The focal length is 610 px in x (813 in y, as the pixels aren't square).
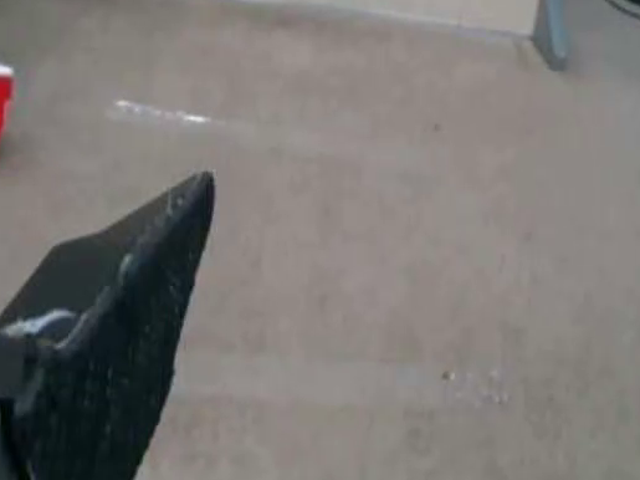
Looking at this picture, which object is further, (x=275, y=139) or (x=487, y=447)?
(x=275, y=139)

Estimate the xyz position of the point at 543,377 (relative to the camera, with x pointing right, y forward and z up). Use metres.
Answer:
(0.251, 0.664, -0.116)

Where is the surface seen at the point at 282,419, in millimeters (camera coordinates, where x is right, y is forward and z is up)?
(-33, 601, -129)

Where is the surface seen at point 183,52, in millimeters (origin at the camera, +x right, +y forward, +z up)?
(-235, 1099, 247)

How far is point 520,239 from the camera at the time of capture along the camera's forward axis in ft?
2.73

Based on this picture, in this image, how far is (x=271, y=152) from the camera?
91.7cm

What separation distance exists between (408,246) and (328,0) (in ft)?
2.12

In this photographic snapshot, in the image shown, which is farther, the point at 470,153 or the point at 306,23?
the point at 306,23

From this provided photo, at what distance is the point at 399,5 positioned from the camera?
4.285 feet

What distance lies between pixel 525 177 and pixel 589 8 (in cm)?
81.9

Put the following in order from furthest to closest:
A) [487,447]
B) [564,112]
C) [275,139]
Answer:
[564,112] → [275,139] → [487,447]

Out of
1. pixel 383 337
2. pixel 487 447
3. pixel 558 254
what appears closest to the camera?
pixel 487 447

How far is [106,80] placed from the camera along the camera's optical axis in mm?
1009

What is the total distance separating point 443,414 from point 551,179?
45.6 centimetres

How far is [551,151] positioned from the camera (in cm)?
100.6

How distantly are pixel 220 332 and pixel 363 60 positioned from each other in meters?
0.62

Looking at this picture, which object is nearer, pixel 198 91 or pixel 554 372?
pixel 554 372

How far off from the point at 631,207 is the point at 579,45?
1.815 ft

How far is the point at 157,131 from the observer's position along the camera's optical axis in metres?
0.92

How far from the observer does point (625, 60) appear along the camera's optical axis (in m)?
1.33

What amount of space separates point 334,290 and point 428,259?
5.38 inches

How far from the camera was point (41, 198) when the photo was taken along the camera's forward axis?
31.22 inches

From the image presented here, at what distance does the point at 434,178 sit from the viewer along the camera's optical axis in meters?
0.92
